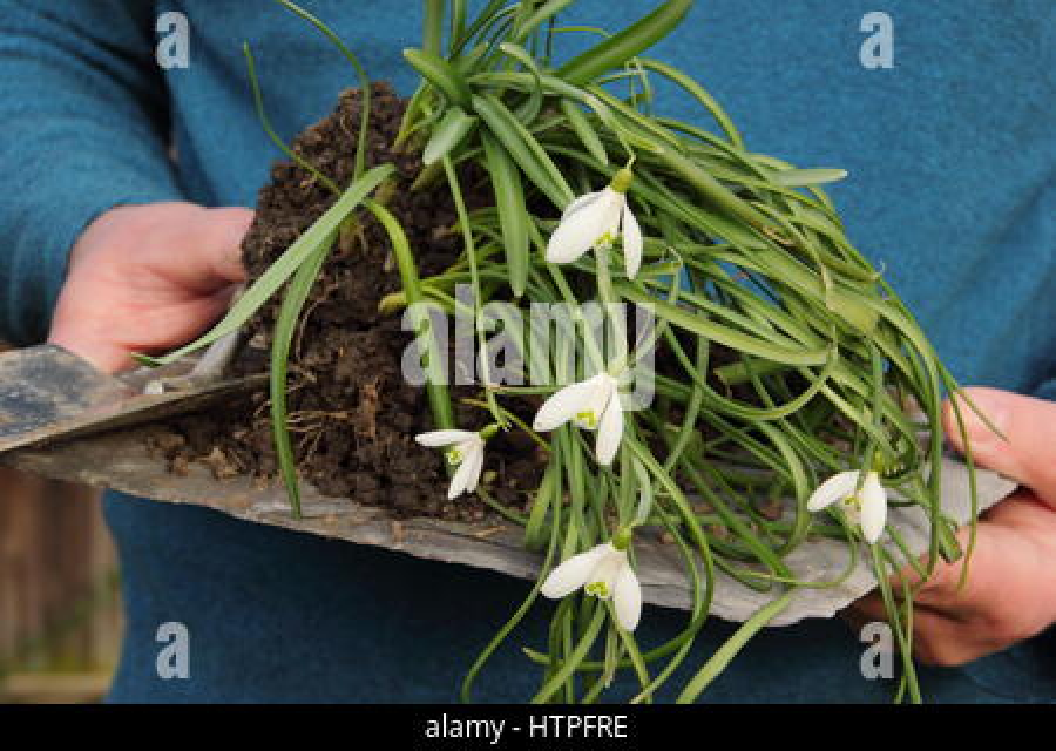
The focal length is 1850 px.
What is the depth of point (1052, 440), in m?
0.868
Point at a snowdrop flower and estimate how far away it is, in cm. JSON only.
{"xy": [599, 226], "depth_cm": 66.1}
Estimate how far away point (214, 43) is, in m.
0.968
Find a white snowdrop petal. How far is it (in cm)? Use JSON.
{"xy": [632, 242], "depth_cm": 66.7}
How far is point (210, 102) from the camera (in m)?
0.992
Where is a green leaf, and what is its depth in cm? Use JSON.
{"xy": [282, 364], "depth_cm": 70.5}
